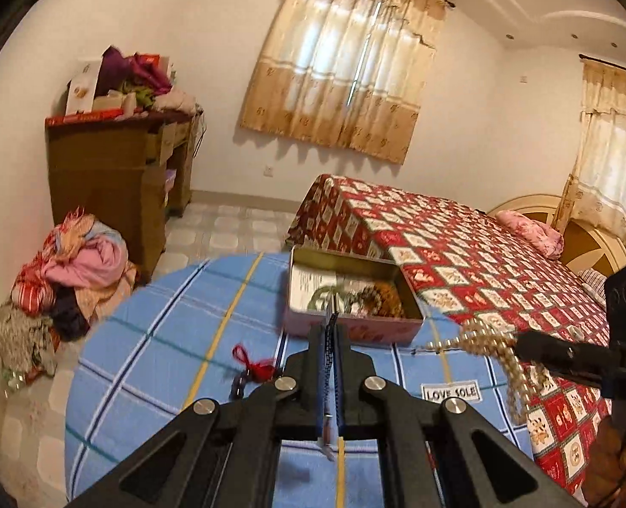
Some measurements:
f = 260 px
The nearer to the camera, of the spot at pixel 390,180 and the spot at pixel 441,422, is the spot at pixel 441,422.
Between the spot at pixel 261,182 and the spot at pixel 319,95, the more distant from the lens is the spot at pixel 261,182.
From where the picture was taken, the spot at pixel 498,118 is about seven feet away.
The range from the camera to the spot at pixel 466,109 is seven feet.
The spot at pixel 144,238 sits three feet from the camera.
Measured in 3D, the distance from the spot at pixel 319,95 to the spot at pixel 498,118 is six feet.
